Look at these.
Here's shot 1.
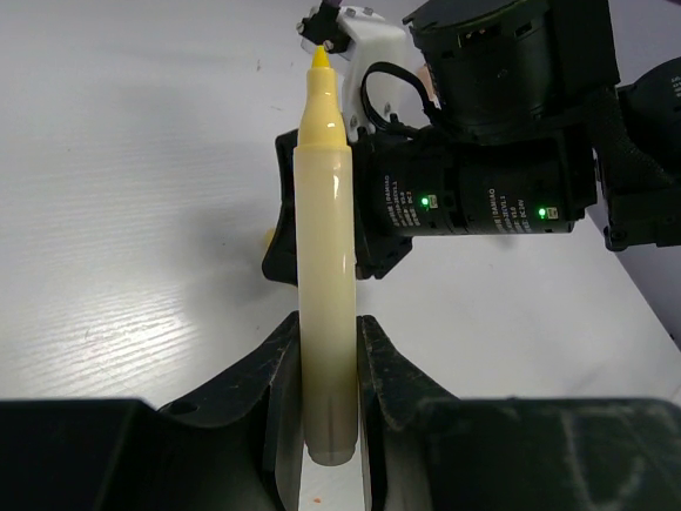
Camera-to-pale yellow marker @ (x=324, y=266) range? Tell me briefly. 10.6 centimeters or so.
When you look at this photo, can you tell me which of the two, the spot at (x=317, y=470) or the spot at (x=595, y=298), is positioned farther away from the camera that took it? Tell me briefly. The spot at (x=595, y=298), I'd say.
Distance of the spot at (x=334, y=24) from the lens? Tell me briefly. It's 24.6 centimeters away.
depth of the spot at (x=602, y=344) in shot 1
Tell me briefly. Roughly 52.1 centimeters.
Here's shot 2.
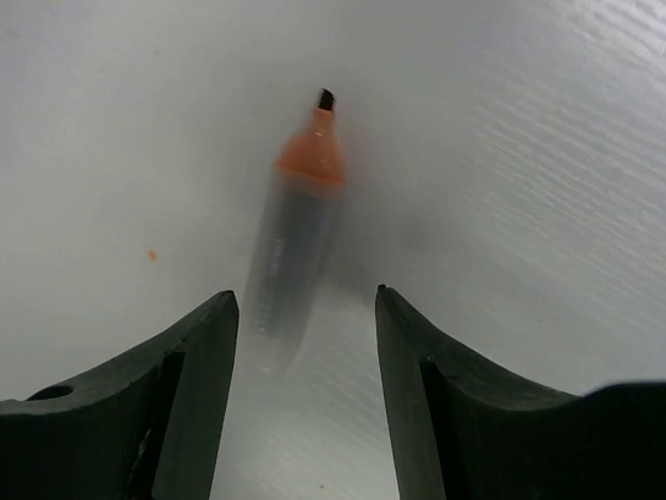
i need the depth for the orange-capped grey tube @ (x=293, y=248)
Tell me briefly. It's roughly 17.3 centimeters from the lens.
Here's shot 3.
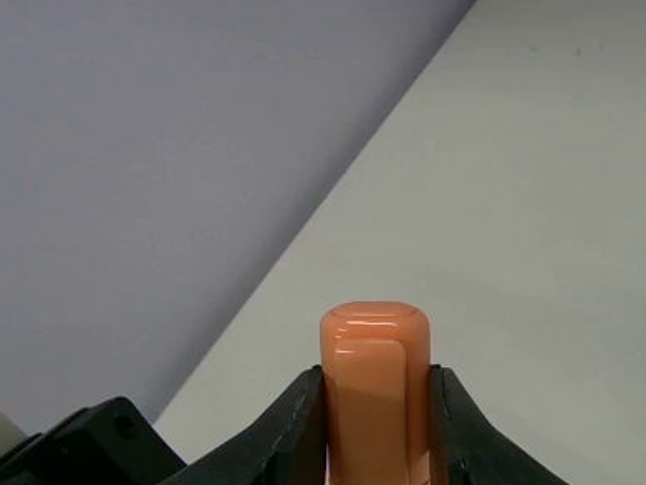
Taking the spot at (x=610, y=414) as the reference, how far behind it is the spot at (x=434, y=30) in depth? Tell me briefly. by 35.1 centimeters
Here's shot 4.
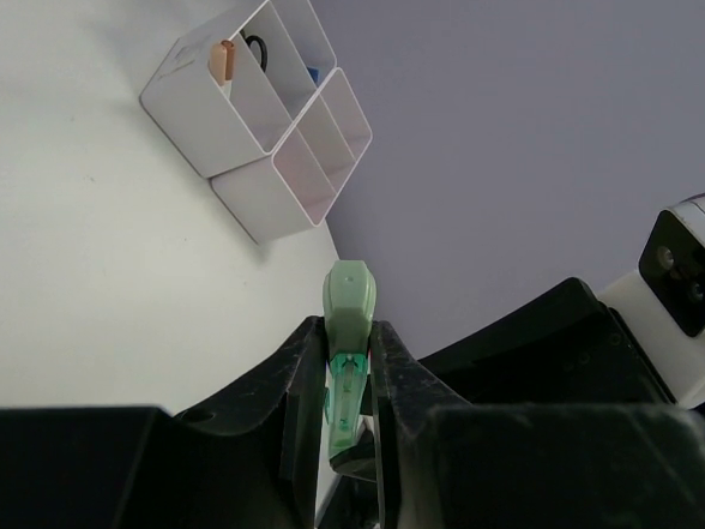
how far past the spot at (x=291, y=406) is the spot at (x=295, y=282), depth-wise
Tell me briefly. Estimated 48.7 centimeters.
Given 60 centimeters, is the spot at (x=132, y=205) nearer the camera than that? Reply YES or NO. YES
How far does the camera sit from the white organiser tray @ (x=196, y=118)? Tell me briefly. I'd estimate 39.7 centimeters.
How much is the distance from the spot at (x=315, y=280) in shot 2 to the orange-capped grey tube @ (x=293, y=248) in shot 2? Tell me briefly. My estimate is 1.5 centimeters.
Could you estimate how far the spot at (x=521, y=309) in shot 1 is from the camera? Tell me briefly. Its depth is about 47.5 centimeters.
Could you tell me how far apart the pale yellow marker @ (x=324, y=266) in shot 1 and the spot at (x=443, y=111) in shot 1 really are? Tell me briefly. The distance is about 13.6 centimeters.
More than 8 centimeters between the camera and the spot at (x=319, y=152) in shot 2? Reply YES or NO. YES
